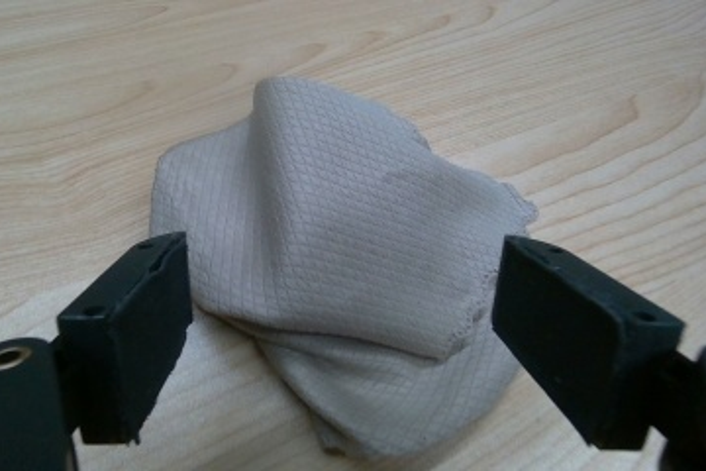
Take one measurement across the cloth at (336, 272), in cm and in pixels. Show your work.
Physical span ≈ 9.3 cm
Opposite edges: (257, 343), (455, 167)
Span in pixels = √((455 - 257)² + (343 - 167)²) = 265 px
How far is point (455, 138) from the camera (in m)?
0.196
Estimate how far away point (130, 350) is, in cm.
7.0
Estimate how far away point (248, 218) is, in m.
0.132
